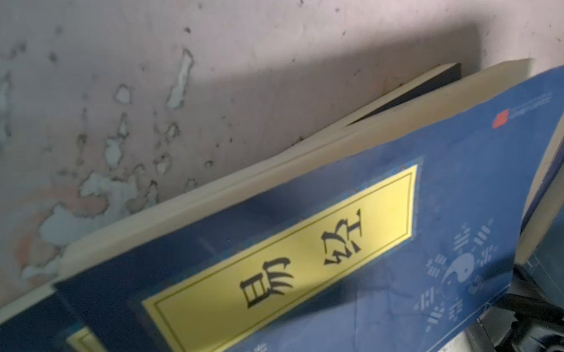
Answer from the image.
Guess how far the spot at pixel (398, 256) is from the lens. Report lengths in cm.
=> In camera coordinates, the spot at pixel (398, 256) has a depth of 10.5 cm.
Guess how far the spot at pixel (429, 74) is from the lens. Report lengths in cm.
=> In camera coordinates, the spot at pixel (429, 74) has a depth of 12.7 cm.
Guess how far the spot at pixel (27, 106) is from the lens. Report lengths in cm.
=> In camera coordinates, the spot at pixel (27, 106) has a depth of 7.7 cm.
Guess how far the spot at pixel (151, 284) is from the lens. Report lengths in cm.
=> In camera coordinates, the spot at pixel (151, 284) has a depth of 6.7 cm.
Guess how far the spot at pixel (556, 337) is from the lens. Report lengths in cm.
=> In camera coordinates, the spot at pixel (556, 337) has a depth of 13.3 cm.
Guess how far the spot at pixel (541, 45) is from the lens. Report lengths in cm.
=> In camera coordinates, the spot at pixel (541, 45) has a depth of 16.3 cm.
